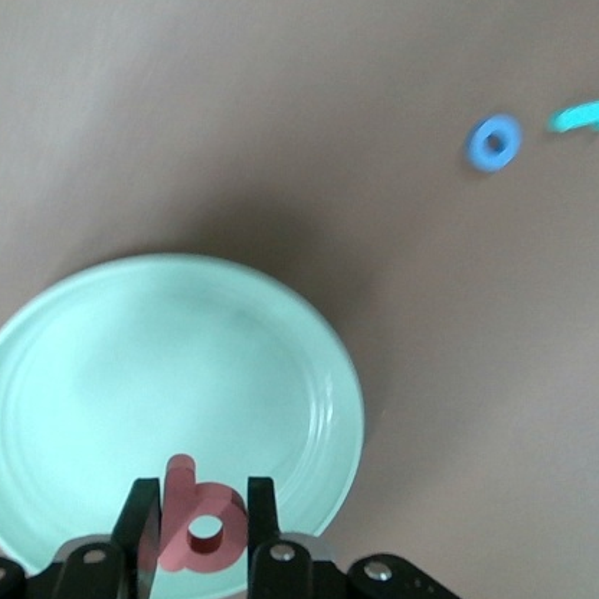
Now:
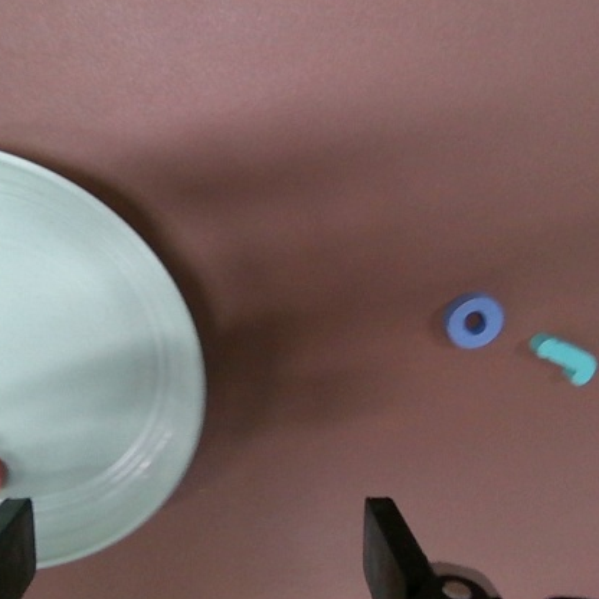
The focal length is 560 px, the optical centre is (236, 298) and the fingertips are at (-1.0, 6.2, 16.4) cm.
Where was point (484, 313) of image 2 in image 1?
[498, 130]
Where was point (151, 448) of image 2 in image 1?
[325, 400]
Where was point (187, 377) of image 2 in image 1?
[314, 332]
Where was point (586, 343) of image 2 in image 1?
[596, 92]
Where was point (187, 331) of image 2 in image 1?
[295, 304]
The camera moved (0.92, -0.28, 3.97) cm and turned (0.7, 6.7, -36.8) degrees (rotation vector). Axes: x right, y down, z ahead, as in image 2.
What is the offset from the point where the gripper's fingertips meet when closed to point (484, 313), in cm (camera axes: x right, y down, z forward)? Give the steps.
Match in image 1: (498, 130)
Lens distortion: small
With the camera's turn undone = (498, 130) rotated by (-0.7, -6.7, 36.8) degrees = (468, 306)
Parallax in x = 468 − 484 = -16 px
Pixels from centre = 468 − 236 = 232 px
Depth = (focal length × move right − pixels from centre × move ahead) ÷ parallax = (560 × 0.92 − 232 × 3.97) ÷ (-16) = (515.2 − 921.04) ÷ (-16) = -405.84 ÷ (-16) = 25.4 cm
Right of the camera = (x − centre x) × depth ÷ focal length = (484 − 236) × 25.4 ÷ 560 = 11.2 cm
Down from the camera = (y − centre y) × depth ÷ focal length = (313 − 298) × 25.4 ÷ 560 = 0.7 cm
From the fingertips = (right, down, depth) − fingertips = (11.2, 0.7, 25.4) − (-1.0, 6.2, 16.4) = (12.2, -5.5, 9.0) cm
Between the fingers? no
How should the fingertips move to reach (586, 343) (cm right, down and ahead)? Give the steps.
Match in image 1: (596, 92)
Lens distortion: small
With the camera's turn undone = (596, 92) rotated by (-0.7, -6.7, 36.8) degrees = (557, 332)
Parallax in x = 557 − 586 = -29 px
Pixels from centre = 557 − 236 = 321 px
Depth = (focal length × move right − pixels from centre × move ahead) ÷ parallax = (560 × 0.92 − 321 × 3.97) ÷ (-29) = (515.2 − 1274.37) ÷ (-29) = -759.17 ÷ (-29) = 26.2 cm
Right of the camera ≈ 16.6 cm
Down from the camera ≈ 2.1 cm
From the fingertips = (right, down, depth) − fingertips = (16.6, 2.1, 26.2) − (-1.0, 6.2, 16.4) = (17.6, -4.1, 9.8) cm
Between the fingers? no
